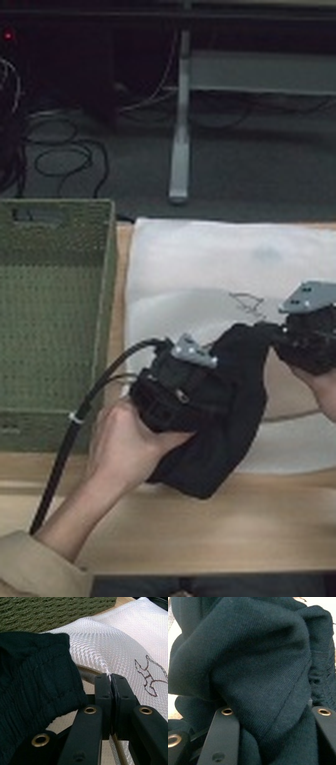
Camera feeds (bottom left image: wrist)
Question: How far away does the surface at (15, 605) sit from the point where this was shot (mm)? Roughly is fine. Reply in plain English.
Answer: About 234 mm from the camera.

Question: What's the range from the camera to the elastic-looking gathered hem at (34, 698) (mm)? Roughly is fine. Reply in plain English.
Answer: Around 88 mm.

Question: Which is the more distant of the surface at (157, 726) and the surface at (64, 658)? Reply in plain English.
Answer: It would be the surface at (64, 658).

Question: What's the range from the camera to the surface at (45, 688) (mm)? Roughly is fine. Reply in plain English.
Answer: Approximately 87 mm.

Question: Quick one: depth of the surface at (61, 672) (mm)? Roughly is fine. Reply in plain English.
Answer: About 90 mm from the camera.

